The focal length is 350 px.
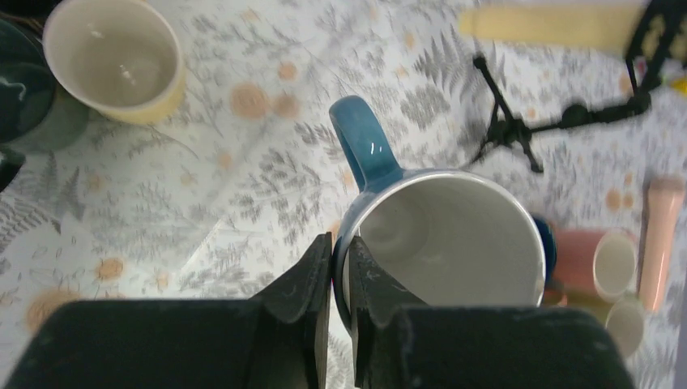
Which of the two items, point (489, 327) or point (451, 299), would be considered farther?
point (451, 299)

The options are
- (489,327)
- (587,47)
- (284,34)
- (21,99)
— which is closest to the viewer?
(489,327)

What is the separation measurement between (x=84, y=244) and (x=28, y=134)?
12.2cm

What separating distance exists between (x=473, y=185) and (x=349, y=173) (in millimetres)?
283

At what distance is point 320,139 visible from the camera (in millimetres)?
398

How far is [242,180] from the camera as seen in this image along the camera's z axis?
1.203 ft

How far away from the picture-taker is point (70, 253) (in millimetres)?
312

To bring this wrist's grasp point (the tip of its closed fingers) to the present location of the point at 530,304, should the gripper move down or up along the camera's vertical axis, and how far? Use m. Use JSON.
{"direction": "down", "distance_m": 0.023}

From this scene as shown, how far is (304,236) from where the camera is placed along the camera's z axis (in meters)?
0.39

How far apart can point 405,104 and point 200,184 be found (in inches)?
10.23

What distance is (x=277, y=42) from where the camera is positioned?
0.38 meters

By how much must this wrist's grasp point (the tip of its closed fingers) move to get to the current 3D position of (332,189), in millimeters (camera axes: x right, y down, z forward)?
(-12, -29, 254)

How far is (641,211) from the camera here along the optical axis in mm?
618

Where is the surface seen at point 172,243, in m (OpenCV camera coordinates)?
(-0.170, 0.045, 0.343)

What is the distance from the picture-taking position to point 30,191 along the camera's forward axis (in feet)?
0.99

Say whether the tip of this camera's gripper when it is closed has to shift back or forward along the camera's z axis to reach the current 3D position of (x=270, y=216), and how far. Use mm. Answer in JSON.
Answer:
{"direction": "forward", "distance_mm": 228}

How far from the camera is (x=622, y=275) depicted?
441 mm

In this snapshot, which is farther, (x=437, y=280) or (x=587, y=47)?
(x=587, y=47)

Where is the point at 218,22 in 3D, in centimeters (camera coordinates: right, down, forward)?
(-13.1, -18.1, 35.6)

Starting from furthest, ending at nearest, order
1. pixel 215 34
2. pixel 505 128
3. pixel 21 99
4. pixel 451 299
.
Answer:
pixel 505 128 > pixel 215 34 > pixel 21 99 > pixel 451 299

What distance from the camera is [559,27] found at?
28.0 centimetres

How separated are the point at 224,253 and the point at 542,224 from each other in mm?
359

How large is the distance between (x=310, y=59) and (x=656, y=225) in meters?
0.65

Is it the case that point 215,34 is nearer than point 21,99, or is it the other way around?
point 21,99

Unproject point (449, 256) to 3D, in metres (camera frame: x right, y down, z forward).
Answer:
(0.054, 0.030, 0.179)

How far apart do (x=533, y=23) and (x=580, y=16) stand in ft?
0.12

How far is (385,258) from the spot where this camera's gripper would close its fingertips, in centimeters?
5.9
